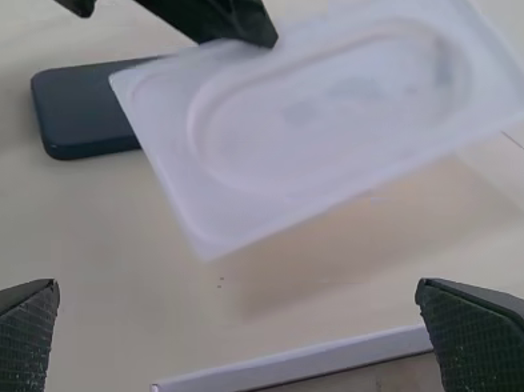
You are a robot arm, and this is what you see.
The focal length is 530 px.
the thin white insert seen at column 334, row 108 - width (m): 0.079
